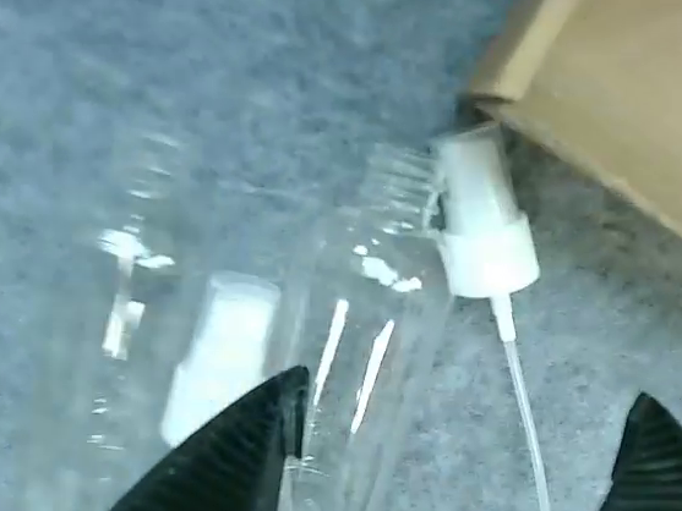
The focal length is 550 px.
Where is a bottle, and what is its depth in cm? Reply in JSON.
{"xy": [369, 295], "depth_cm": 15.7}
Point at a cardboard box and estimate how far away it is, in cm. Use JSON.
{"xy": [617, 77], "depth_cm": 13.5}
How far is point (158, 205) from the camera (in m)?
0.152
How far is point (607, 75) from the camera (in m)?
0.135
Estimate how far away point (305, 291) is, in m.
0.158
